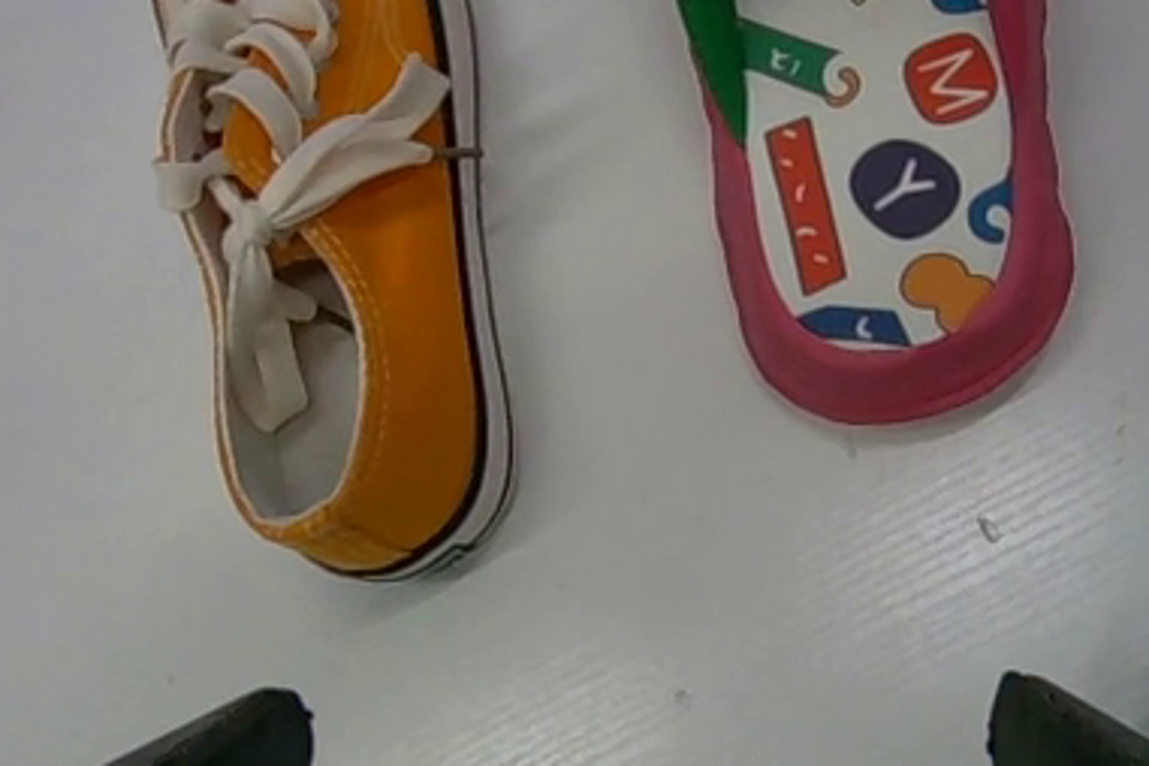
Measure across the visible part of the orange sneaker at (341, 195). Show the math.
Real size ≈ 7.9 cm
Edges: (180, 211), (477, 182)
Size in the image = √((477 − 180)² + (211 − 182)²) = 298 px
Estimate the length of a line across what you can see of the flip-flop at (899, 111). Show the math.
Real size ≈ 8.1 cm
Edges: (714, 128), (1045, 99)
Size in the image = √((1045 − 714)² + (128 − 99)²) = 332 px
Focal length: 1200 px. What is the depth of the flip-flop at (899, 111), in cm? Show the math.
Distance = focal length × real size ÷ size in the image = 1200 × 8.1 ÷ 332 = 29.3 cm
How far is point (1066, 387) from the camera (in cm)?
30.9
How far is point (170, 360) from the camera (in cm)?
36.0
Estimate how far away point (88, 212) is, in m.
0.372
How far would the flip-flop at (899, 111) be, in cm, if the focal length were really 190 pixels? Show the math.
Distance = focal length × real size ÷ size in the image = 190 × 8.1 ÷ 332 = 4.6 cm
